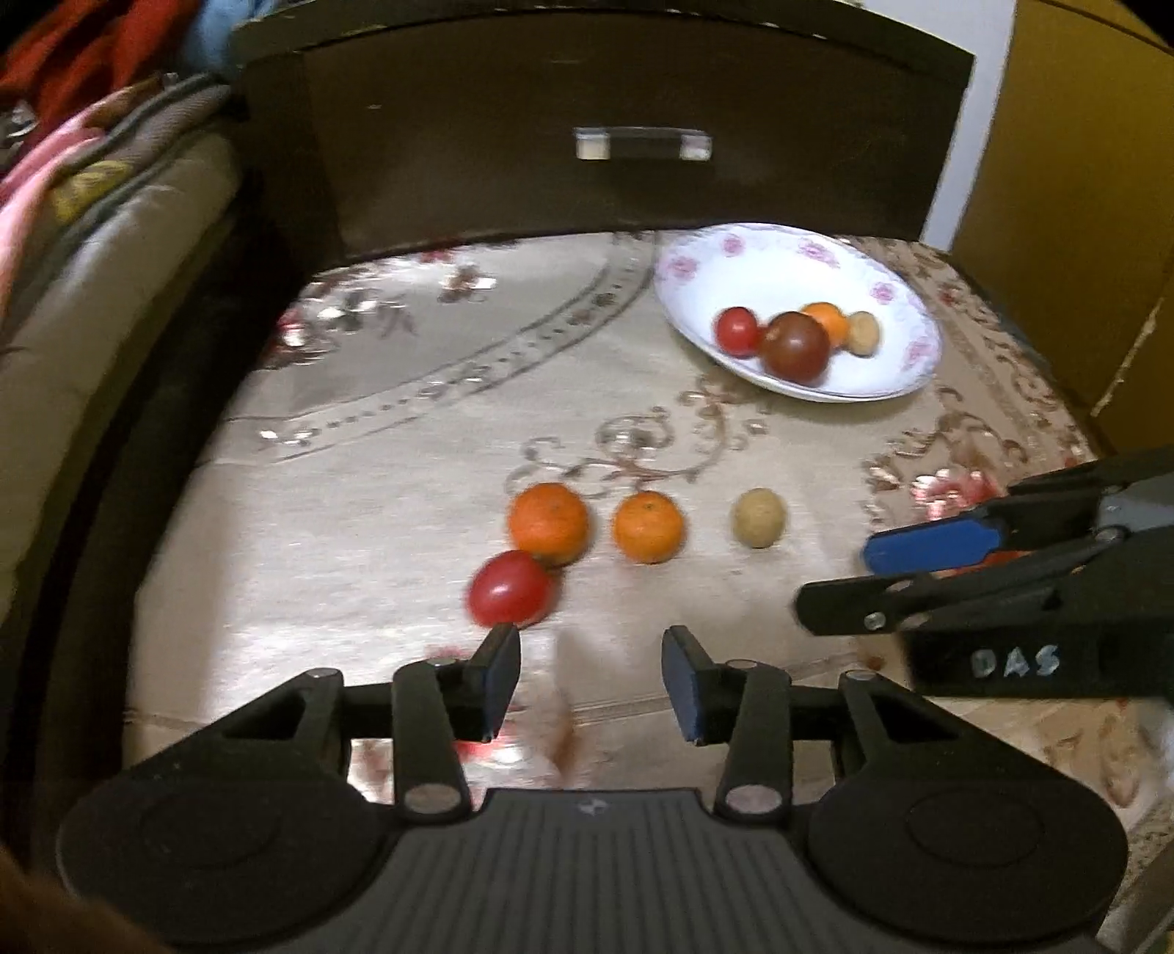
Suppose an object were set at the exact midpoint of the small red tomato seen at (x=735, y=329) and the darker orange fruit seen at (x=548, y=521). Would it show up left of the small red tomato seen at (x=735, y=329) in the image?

yes

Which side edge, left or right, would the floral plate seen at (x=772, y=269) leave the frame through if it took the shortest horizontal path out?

right

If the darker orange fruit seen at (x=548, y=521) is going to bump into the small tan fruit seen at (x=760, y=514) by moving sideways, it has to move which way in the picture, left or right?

right

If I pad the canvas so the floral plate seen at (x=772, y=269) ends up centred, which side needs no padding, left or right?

left

